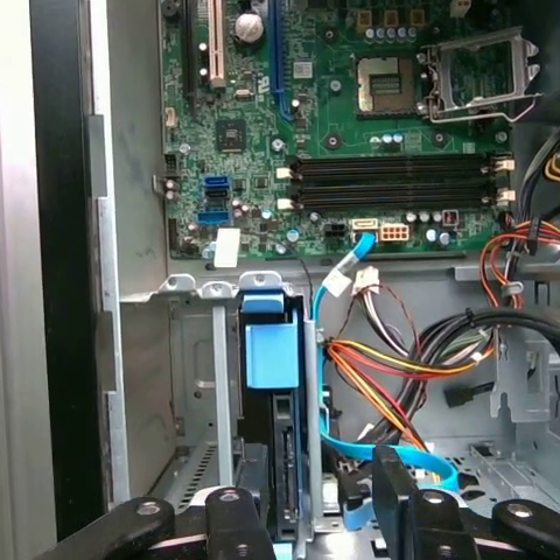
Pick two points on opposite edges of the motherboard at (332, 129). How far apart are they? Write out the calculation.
Actual span ≈ 24.3 cm
Endpoints: (163, 129), (509, 129)
Apparent span = 509 - 163 = 346 px
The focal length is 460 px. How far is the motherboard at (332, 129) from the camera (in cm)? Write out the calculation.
Distance = focal length * actual span / apparent span = 460 * 24.3 / 346 = 32.3 cm
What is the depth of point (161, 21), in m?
0.324
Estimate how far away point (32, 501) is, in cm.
35.7
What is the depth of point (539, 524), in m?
0.099
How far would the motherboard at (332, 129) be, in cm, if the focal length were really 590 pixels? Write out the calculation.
Distance = focal length * actual span / apparent span = 590 * 24.3 / 346 = 41.4 cm
